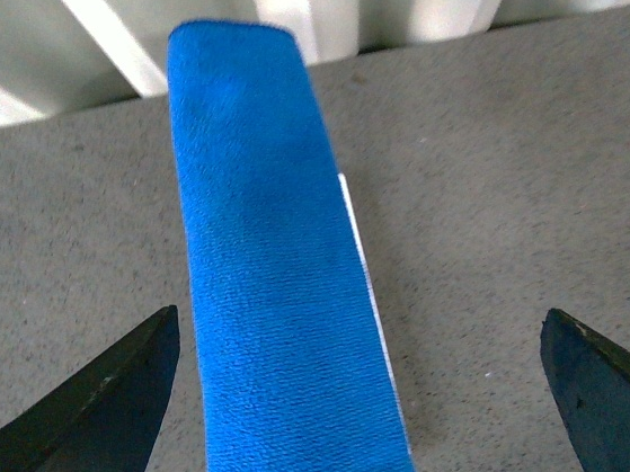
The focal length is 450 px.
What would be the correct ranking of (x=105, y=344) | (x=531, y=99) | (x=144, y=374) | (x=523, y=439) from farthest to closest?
1. (x=531, y=99)
2. (x=105, y=344)
3. (x=523, y=439)
4. (x=144, y=374)

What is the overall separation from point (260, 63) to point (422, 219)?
0.195 meters

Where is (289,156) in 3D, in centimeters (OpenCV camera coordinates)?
(-1.5, -4.5, 25.4)

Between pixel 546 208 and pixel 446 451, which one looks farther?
pixel 546 208

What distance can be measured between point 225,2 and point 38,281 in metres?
0.301

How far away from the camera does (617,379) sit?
0.256 feet

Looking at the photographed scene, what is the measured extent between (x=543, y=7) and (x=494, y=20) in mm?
54

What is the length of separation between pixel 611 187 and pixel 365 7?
0.274m

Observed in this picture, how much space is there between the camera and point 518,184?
393 millimetres

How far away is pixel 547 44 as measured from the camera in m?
0.432

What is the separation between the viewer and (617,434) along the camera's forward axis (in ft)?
0.259

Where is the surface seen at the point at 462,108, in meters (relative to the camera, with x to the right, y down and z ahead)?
(0.138, -0.119, 0.419)

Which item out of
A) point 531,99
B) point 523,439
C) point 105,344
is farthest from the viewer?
point 531,99

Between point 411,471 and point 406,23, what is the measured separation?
1.319ft

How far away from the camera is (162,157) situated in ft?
1.416

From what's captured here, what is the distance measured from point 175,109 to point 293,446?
19.5 centimetres

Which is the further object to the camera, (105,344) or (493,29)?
(493,29)

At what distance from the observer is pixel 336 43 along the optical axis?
42.9 cm

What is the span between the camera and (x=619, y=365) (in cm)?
8.0

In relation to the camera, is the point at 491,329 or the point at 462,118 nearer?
the point at 491,329

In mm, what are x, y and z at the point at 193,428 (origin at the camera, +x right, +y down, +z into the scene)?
(-97, 154, 359)

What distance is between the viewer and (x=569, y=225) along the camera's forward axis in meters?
0.379

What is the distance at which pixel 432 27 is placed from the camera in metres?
0.433
